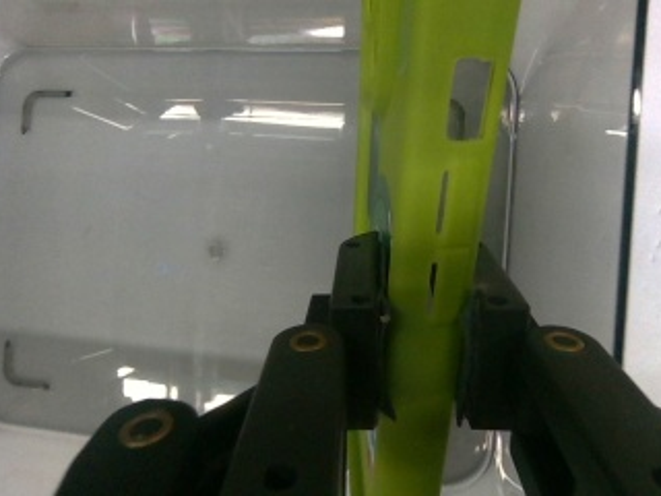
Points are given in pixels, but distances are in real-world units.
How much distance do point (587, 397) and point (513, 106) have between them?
13.1 centimetres

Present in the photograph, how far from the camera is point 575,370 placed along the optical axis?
0.201 ft

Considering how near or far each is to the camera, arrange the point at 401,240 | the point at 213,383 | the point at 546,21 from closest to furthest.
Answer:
1. the point at 401,240
2. the point at 546,21
3. the point at 213,383

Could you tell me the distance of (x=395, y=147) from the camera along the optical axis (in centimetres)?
7.0

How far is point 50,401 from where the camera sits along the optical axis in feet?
0.661

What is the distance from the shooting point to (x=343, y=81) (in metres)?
0.175

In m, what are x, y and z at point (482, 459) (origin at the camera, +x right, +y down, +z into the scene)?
(0.056, 0.079, 0.162)

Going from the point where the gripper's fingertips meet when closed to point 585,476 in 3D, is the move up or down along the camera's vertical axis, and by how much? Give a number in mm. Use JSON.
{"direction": "down", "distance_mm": 19}

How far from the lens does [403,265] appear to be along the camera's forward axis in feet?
0.251

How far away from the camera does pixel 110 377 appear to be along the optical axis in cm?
19.5

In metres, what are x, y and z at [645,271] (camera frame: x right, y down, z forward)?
(0.113, 0.008, 0.151)

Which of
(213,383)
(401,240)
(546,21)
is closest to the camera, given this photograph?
(401,240)

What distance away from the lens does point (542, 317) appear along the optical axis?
0.159 meters

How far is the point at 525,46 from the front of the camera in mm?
161

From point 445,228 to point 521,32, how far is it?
0.128 m

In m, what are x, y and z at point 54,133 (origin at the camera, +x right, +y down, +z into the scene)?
(-0.119, -0.050, 0.202)

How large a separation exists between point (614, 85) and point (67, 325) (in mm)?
238

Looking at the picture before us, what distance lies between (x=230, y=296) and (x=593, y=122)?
15.3 cm

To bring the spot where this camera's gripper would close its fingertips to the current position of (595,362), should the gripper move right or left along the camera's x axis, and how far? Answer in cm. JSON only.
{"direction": "right", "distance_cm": 2.2}

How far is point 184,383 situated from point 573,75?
0.630 feet

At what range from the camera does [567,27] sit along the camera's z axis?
0.517ft

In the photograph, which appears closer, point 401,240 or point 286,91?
point 401,240

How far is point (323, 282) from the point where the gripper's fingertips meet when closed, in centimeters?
6.8

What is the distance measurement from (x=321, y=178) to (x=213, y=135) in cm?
4.9

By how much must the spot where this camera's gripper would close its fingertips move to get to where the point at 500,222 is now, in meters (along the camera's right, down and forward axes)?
(0.045, -0.016, 0.050)

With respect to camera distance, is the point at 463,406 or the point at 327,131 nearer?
the point at 463,406
